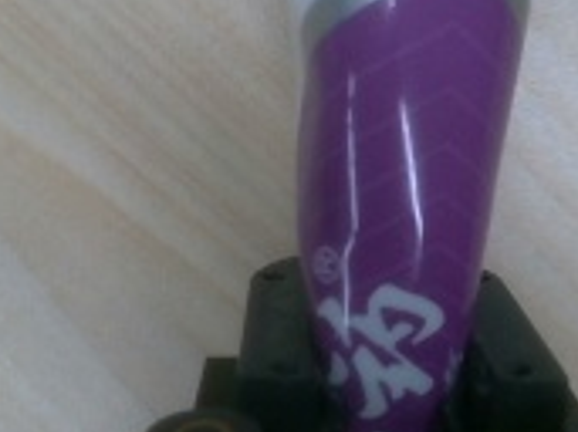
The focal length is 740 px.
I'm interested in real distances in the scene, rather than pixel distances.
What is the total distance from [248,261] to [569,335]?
0.053 meters

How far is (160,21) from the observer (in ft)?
0.362

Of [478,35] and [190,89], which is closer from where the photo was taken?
[478,35]

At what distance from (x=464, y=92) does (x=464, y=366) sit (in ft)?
0.093

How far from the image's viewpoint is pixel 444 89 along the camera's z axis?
0.069 metres

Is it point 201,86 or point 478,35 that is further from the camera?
point 201,86

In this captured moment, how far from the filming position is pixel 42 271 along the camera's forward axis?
11.7 centimetres

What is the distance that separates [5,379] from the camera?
4.75 inches

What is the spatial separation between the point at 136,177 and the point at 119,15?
24 millimetres

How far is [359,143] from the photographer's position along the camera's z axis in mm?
71

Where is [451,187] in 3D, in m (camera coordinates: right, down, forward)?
(0.015, -0.003, 0.070)

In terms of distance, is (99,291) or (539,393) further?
(99,291)

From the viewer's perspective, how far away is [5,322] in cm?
11.9

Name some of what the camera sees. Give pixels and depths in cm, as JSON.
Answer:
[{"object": "toothpaste tube", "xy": [403, 180], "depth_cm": 7.0}]

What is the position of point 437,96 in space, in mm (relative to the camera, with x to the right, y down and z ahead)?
(14, -11, 69)

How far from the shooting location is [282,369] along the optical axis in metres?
0.071

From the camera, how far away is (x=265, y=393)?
2.74 inches

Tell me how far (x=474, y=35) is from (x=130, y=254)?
0.222 feet
